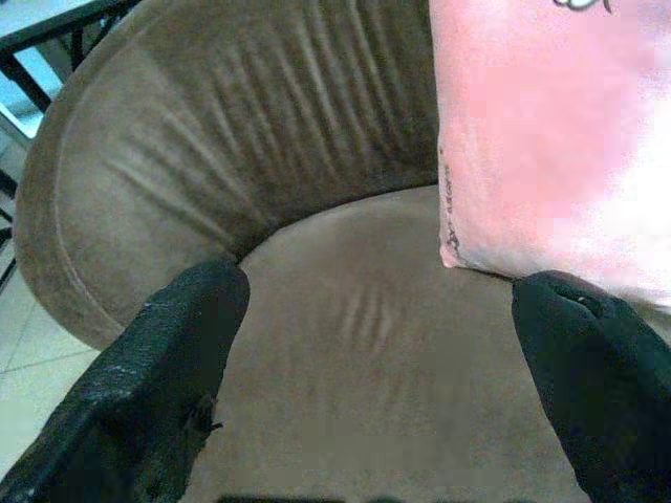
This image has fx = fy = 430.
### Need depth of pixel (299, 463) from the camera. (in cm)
46.1 centimeters

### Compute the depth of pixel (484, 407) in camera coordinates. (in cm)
43.8 centimeters

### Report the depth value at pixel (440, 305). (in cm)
52.3 centimeters

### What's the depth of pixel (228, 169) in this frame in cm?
63.5 centimeters

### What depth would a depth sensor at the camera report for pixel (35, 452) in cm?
6.6 centimeters

